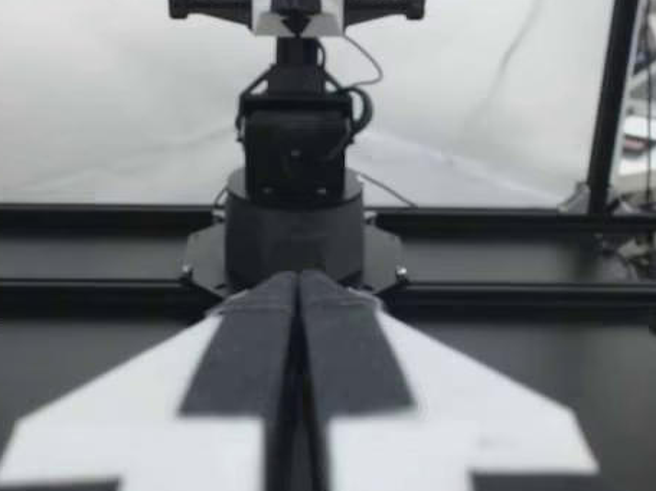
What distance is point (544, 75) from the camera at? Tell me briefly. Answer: Somewhere near 95.5 cm.
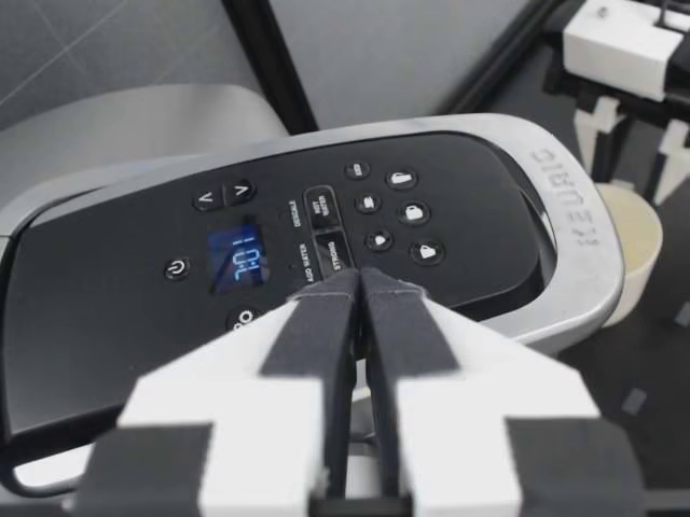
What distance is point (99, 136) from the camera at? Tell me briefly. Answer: Somewhere near 27.7 cm.
